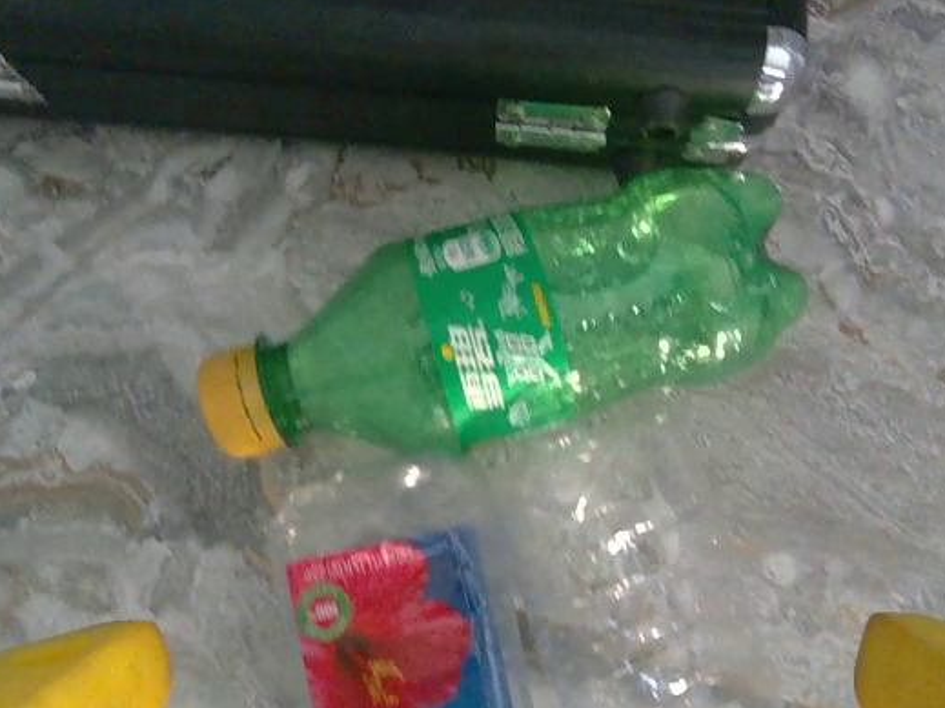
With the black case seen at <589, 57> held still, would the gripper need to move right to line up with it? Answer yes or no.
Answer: Yes
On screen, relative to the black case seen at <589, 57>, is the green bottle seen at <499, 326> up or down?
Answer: Down
